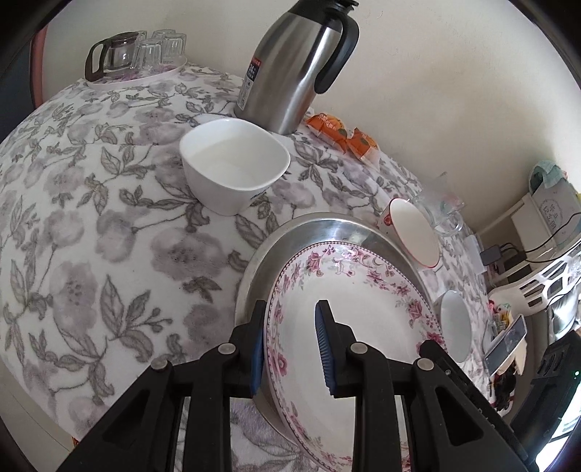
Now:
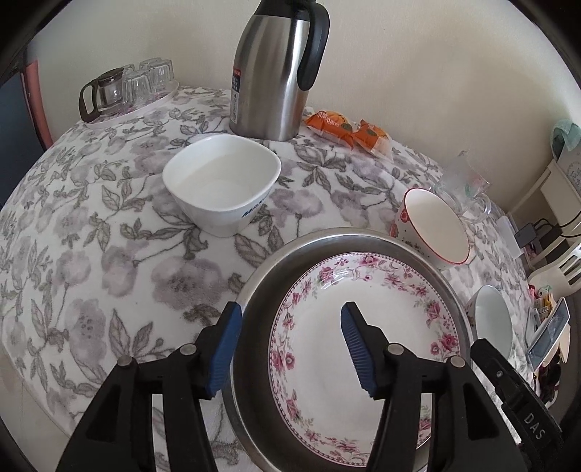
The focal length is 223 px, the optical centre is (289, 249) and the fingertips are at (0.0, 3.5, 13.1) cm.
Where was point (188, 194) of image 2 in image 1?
[203, 168]
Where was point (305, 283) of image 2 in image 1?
[295, 267]
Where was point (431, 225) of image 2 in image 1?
[411, 231]
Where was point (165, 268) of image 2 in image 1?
[166, 237]
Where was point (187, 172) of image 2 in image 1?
[200, 147]
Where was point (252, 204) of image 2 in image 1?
[264, 188]
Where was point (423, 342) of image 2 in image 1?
[409, 341]
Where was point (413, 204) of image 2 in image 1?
[397, 211]
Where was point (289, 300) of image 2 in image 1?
[281, 282]
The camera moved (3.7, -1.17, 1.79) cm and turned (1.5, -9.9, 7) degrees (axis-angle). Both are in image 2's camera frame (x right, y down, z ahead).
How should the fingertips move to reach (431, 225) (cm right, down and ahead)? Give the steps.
Same point in image 1: (411, 231)
Lens distortion: too large to triangulate
Depth by eye ≈ 28.0 cm
Right of the camera ≈ 21.0 cm
Down from the camera ≈ -3.6 cm
Offset = (right, down, depth) - fingertips = (21.0, -3.6, 28.0) - (0.0, 3.5, 13.1) = (21.0, -7.1, 14.9) cm
If I closed now, would that point be between the fingertips? no
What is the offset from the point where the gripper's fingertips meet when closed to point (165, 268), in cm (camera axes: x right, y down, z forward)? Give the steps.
Same point in image 1: (166, 237)
Lens distortion: large, but it mostly cancels out here
Corrected for the turn = (166, 237) rotated by (-1.5, 9.9, -7) degrees = (212, 255)
Shift in x = 212 - 165 = 47 px
Pixels from centre = 212 - 289 = -77 px
Depth = (focal length * move right - pixels from centre * move ahead) / shift = (223 * 3.7 - (-77) * 1.79) / 47 = (825.1 - (-137.83)) / 47 = 962.93 / 47 = 20.5 cm
Right of the camera ≈ -12.9 cm
Down from the camera ≈ 1.9 cm
Offset = (right, down, depth) - fingertips = (-12.9, 1.9, 20.5) - (0.0, 3.5, 13.1) = (-12.9, -1.6, 7.4) cm
If I closed now, would that point be between the fingertips? no
